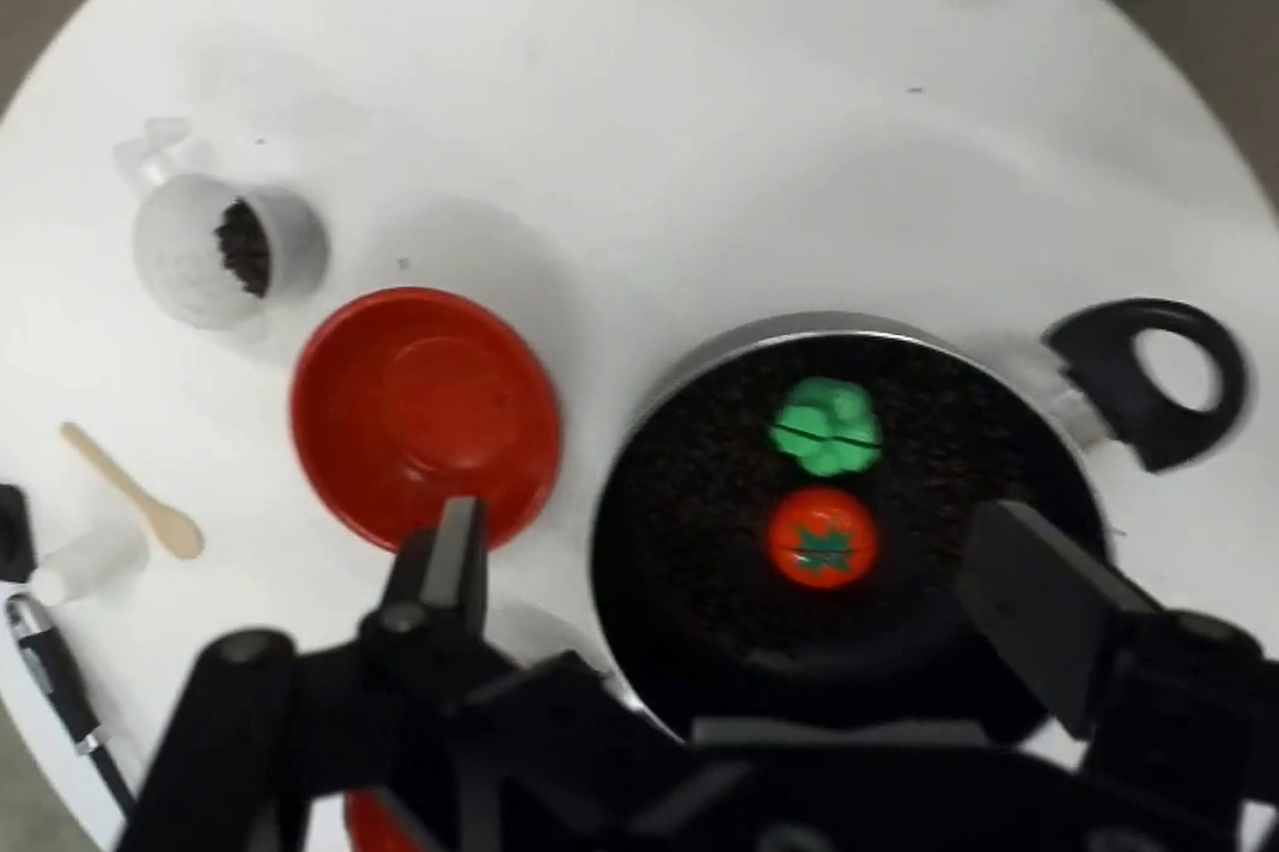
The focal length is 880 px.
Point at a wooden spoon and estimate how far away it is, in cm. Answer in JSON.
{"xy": [177, 530], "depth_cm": 62.8}
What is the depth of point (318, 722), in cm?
10.8
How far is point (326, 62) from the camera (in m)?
0.511
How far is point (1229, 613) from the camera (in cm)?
49.3
